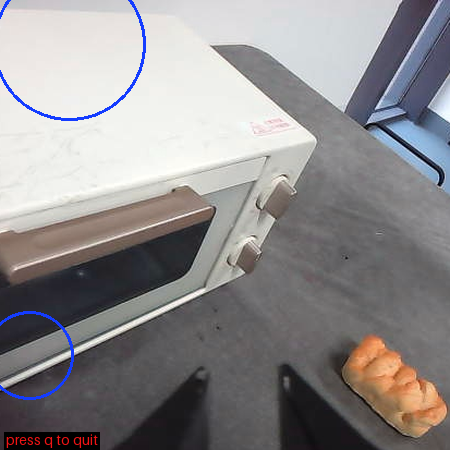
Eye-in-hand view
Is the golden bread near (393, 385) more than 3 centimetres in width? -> yes
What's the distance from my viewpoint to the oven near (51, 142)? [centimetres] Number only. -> 28.7
